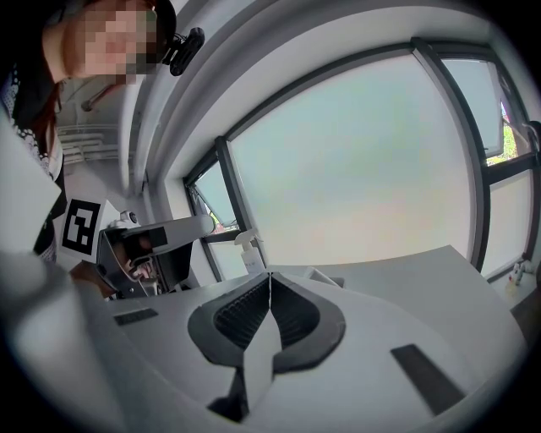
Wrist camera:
<question>Tell me how far into the scene pixel [202, 153] sits, measured from the camera.</question>
<answer>113.3 cm</answer>
<question>Tell me how far into the scene pixel [247, 178] sits, measured from the camera.</question>
<answer>104.6 cm</answer>
<question>Tell me how far into the scene pixel [223, 206] sits, measured from the camera.</question>
<answer>144.3 cm</answer>
<question>Tell me how far into the scene pixel [172, 119] sits, measured from the camera.</question>
<answer>76.9 cm</answer>
<question>Tell me how far into the scene pixel [341, 184] sits, measured from the camera.</question>
<answer>69.2 cm</answer>
<question>Tell me how far into the scene pixel [350, 240] sits, measured from the camera.</question>
<answer>73.0 cm</answer>
<question>Camera distance of pixel [332, 151]?</question>
<answer>67.1 cm</answer>
<question>If you measured straight from pixel [350, 240] to pixel [223, 206] with a ruler, what would you get?</question>
<answer>130.3 cm</answer>
